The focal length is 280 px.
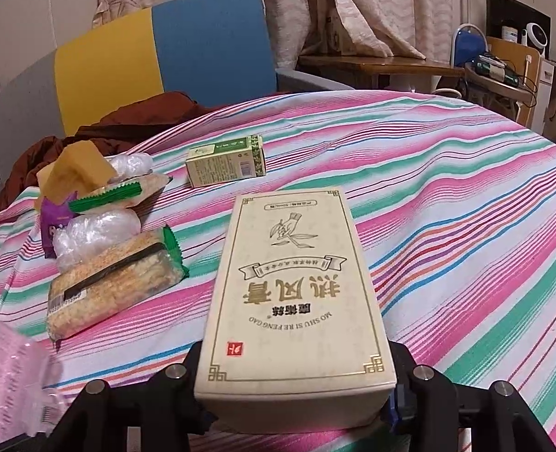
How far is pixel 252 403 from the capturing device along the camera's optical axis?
0.210ft

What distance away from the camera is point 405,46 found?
95.8 centimetres

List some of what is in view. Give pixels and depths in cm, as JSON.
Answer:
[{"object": "small green box", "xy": [226, 162], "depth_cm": 25.1}, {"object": "green-edged snack packet", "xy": [115, 283], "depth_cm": 14.7}]

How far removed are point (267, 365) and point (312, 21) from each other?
4.204 feet

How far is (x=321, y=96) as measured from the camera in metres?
0.40

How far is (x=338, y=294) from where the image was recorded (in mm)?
85

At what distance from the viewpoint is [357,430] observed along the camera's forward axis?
8.6 cm

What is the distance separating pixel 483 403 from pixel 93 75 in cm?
108.0

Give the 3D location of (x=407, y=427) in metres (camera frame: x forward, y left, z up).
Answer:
(0.056, -0.034, -0.054)

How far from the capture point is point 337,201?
12.4cm

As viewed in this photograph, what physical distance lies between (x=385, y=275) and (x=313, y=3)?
1222mm

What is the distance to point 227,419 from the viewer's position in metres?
0.08

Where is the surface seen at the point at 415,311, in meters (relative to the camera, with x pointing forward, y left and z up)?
(0.124, -0.068, -0.042)

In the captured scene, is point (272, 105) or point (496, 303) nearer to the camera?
point (496, 303)

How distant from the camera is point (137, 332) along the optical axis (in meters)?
0.14

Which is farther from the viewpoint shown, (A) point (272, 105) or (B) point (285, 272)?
(A) point (272, 105)

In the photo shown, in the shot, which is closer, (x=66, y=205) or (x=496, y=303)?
(x=496, y=303)

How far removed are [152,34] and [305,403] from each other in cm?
102.5
